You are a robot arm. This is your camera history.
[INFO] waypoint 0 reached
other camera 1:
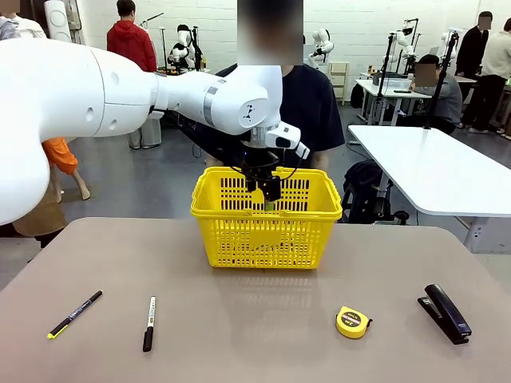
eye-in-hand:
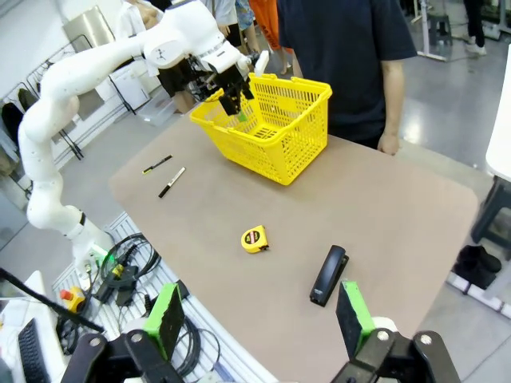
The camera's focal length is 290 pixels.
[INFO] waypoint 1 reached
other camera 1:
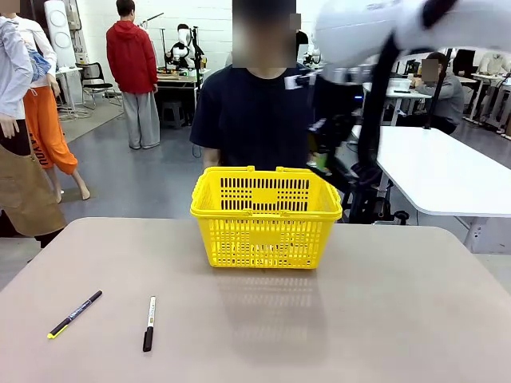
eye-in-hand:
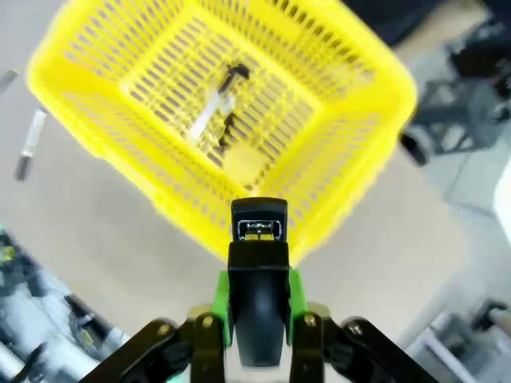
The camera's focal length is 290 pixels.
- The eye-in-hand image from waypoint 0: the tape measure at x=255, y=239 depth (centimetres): 66.5
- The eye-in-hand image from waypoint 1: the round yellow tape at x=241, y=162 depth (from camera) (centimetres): 43.6
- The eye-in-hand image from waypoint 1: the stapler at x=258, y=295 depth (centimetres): 11.9
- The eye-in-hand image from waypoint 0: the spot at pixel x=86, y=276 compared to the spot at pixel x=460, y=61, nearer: spot at pixel x=86, y=276
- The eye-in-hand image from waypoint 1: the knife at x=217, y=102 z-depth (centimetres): 41.7
